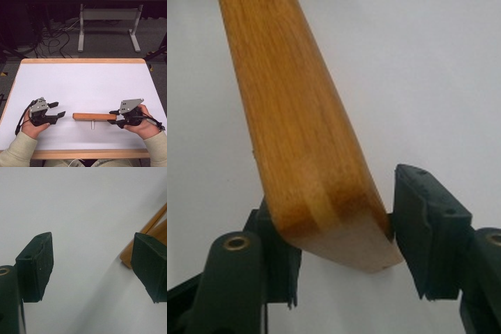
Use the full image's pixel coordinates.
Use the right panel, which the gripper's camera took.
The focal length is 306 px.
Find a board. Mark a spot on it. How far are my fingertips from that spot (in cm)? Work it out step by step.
Where the fingertips would meet: at (346, 185), depth ≈ 11.2 cm
Board: at (299, 120), depth ≈ 6.9 cm
Ahead = object depth − fingertip depth = 6.9 − 11.2 = -4.3 cm
Right of the fingertips ≈ -1.4 cm
Down from the fingertips ≈ -1.7 cm
Total distance = √(ahead² + right² + down²) = √((-4.3)² + (-1.4)² + (-1.7)²) = 4.8 cm
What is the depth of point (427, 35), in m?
0.26
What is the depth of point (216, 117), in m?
0.20
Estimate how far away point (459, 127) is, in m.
0.22
